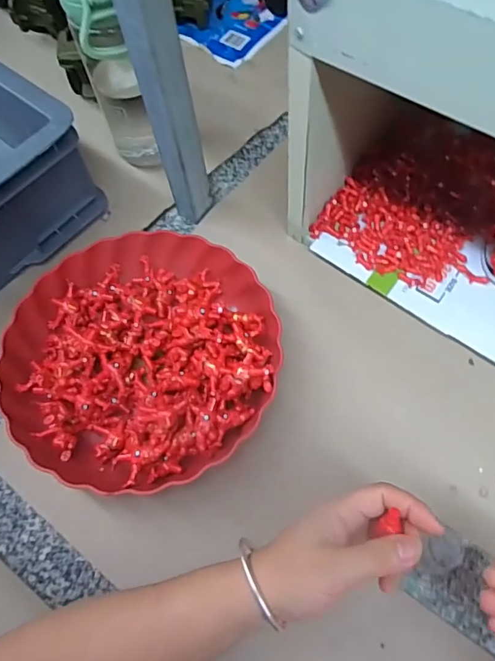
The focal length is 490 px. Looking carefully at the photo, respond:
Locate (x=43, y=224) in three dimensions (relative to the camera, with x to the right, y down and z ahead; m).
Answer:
(-0.211, -0.109, 0.528)

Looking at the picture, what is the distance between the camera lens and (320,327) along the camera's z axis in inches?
18.51

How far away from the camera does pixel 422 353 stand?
459 millimetres

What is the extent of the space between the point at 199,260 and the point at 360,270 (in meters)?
0.17

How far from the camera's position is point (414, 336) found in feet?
1.52

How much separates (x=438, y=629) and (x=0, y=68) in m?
0.64

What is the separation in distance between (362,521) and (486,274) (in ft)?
1.00

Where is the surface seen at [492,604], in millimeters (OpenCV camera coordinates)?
(137, 153, 260)

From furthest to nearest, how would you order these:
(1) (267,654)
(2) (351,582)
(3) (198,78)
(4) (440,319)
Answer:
(3) (198,78) → (4) (440,319) → (1) (267,654) → (2) (351,582)

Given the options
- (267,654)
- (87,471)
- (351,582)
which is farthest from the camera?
(87,471)

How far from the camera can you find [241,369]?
41.7 centimetres

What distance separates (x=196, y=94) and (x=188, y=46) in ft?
0.23

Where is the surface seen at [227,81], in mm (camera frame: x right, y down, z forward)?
(-24, -330, 660)

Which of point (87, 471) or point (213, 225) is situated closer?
point (87, 471)

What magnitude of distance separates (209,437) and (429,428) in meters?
0.20

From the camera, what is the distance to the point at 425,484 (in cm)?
42.4

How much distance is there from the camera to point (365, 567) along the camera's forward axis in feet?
0.94

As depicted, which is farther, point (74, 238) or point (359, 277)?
point (74, 238)

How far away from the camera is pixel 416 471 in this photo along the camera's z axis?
43.1 centimetres

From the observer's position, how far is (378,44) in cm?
29.4

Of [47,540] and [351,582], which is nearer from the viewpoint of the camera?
[351,582]

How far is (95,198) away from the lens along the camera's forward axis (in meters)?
0.56

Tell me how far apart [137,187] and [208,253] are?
17.1 centimetres
